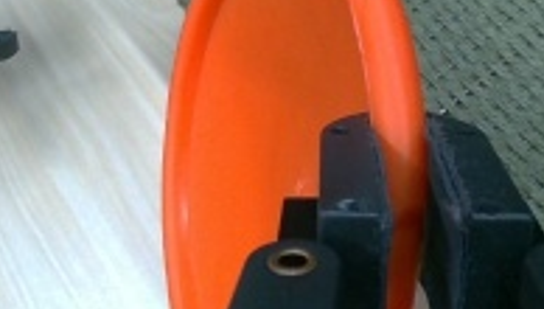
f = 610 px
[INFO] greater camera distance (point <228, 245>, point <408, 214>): point <228, 245>
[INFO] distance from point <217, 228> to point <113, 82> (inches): 10.1
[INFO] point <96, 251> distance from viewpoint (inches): 15.8
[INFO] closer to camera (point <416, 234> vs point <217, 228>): point <416, 234>
